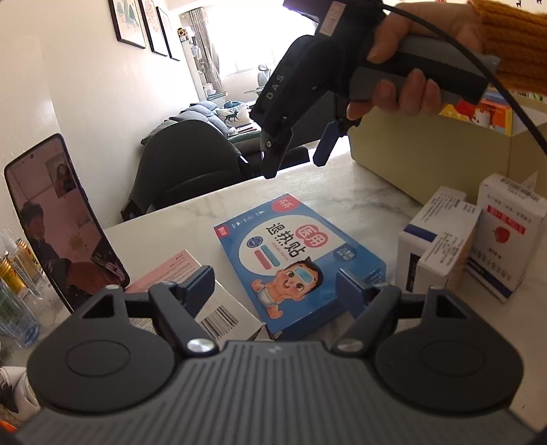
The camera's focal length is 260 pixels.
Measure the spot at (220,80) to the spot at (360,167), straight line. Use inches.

176.3 in

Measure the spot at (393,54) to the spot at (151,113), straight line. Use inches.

64.3 in

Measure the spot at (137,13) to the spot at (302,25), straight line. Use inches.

138.8 in

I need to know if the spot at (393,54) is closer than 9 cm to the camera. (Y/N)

N

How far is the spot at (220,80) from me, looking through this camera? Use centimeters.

408.3 cm

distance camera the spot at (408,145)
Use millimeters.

251 mm

